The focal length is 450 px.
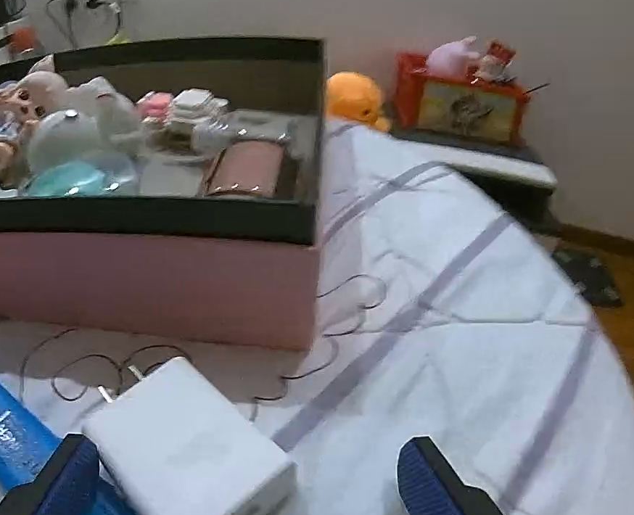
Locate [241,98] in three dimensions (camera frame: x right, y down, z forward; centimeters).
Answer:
(-5.1, -11.8, 31.1)

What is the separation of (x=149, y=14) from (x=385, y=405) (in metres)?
1.29

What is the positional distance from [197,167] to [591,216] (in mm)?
1634

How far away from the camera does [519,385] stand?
5.72 inches

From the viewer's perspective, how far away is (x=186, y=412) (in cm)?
10.9

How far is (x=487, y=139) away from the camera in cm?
109.1

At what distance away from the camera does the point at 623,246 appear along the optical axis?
58.51 inches

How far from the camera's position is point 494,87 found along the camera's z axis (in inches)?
39.51

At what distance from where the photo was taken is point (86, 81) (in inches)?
11.91

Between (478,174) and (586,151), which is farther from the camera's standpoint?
(586,151)

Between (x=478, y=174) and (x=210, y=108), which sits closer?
(x=210, y=108)

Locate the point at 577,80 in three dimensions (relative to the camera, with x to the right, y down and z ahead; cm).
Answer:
(82.9, -57.4, 115.1)

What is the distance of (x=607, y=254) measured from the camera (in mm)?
1469

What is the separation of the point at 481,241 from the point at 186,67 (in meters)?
0.24

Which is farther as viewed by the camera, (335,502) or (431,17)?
(431,17)

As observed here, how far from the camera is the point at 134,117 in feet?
0.73

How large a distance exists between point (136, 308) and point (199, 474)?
0.07 m

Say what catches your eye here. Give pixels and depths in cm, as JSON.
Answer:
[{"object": "blue case", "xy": [24, 437], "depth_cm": 10.3}, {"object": "white charger block", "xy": [189, 460], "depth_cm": 9.8}]
